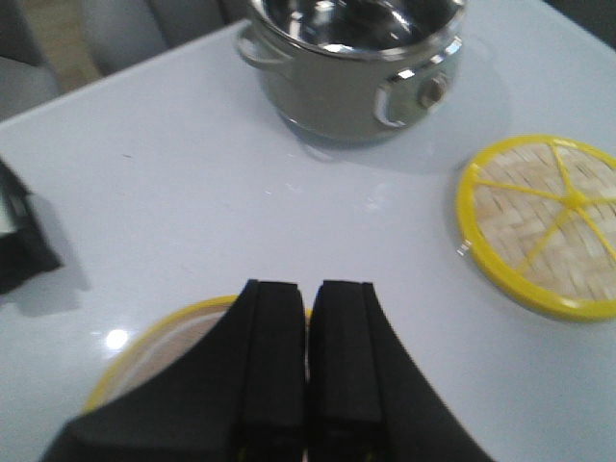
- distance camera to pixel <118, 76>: 65.0 centimeters.
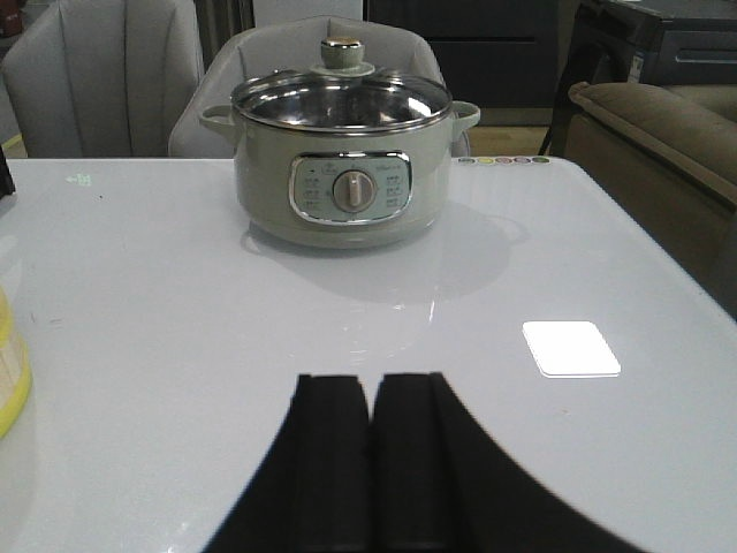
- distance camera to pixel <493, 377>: 44.4 centimeters.
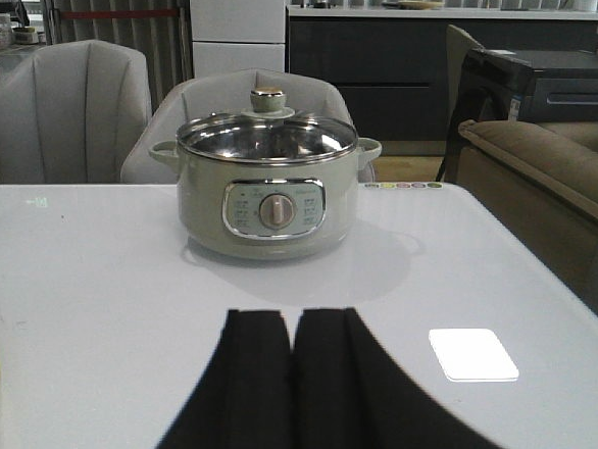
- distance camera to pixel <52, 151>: 145.1 centimeters.
